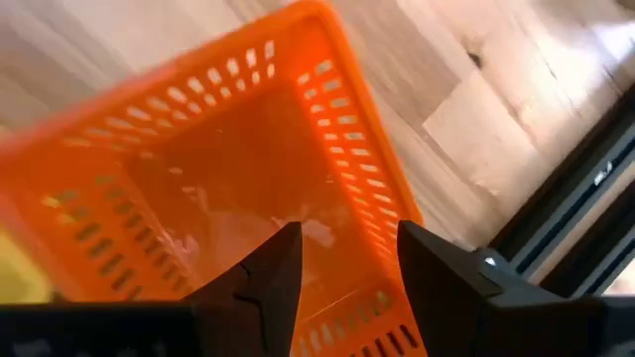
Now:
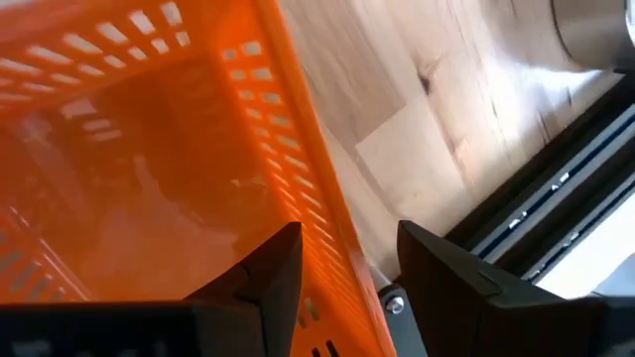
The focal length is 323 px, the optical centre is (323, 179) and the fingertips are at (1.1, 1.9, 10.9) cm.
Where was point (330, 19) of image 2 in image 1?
[383, 21]
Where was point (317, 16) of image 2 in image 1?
[372, 20]
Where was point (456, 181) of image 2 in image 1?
[526, 146]
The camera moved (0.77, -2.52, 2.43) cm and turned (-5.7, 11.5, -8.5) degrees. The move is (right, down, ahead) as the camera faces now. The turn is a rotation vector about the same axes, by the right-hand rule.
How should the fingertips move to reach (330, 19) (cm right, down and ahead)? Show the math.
In image 1: (383, 21)
Lens distortion: small
With the camera's turn undone = (383, 21) rotated by (5.7, -11.5, 8.5) degrees = (345, -10)
Shift in y = -10 - 19 = -29 px
Pixels from centre = -10 - 179 = -189 px
Depth = (focal length * move down - pixels from centre * move ahead) / shift = (323 * (-2.52) - (-189) * 2.43) / (-29) = (-813.96 - (-459.27)) / (-29) = -354.69 / (-29) = 12.2 cm
Right of the camera = (x - centre x) * depth / focal length = (330 - 323) * 12.2 / 323 = 0.3 cm
Down from the camera = (y - centre y) * depth / focal length = (19 - 179) * 12.2 / 323 = -6.0 cm
From the fingertips = (right, down, depth) - fingertips = (0.3, -6.0, 12.2) - (1.1, 1.9, 10.9) = (-0.8, -7.9, 1.3) cm
Between the fingers? no
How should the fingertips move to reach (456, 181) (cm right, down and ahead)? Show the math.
In image 1: (526, 146)
Lens distortion: small
With the camera's turn undone = (526, 146) rotated by (5.7, -11.5, 8.5) degrees = (451, 141)
Shift in y = 141 - 181 = -40 px
Pixels from centre = 141 - 179 = -38 px
Depth = (focal length * move down - pixels from centre * move ahead) / shift = (323 * (-2.52) - (-38) * 2.43) / (-40) = (-813.96 - (-92.34)) / (-40) = -721.62 / (-40) = 18.0 cm
Right of the camera = (x - centre x) * depth / focal length = (456 - 323) * 18.0 / 323 = 7.4 cm
Down from the camera = (y - centre y) * depth / focal length = (181 - 179) * 18.0 / 323 = 0.1 cm
From the fingertips = (right, down, depth) - fingertips = (7.4, 0.1, 18.0) - (1.1, 1.9, 10.9) = (6.3, -1.8, 7.1) cm
Between the fingers? no
